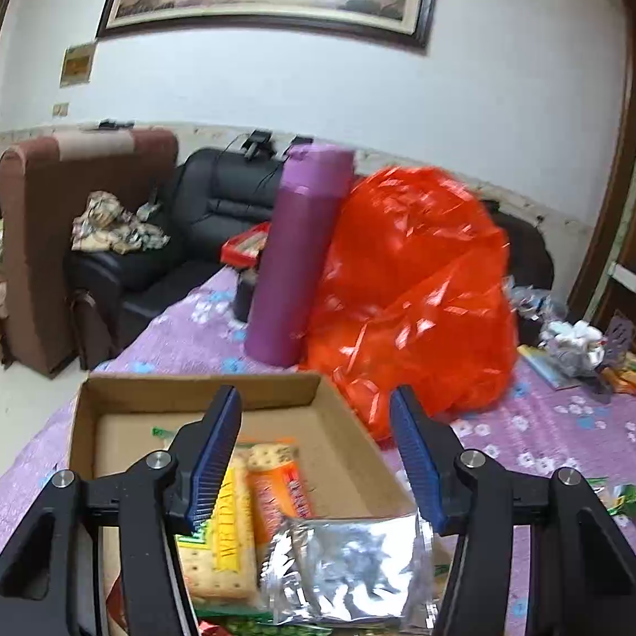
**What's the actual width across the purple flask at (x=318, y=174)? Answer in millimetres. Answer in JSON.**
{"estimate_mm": 57}

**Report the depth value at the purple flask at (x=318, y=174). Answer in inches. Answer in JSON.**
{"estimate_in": 11.5}

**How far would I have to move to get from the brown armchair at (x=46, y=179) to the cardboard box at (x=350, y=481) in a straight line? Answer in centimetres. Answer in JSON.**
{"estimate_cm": 120.0}

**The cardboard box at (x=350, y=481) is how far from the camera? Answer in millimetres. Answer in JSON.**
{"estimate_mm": 243}

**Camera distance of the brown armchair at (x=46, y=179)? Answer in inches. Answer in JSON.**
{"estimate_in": 31.8}

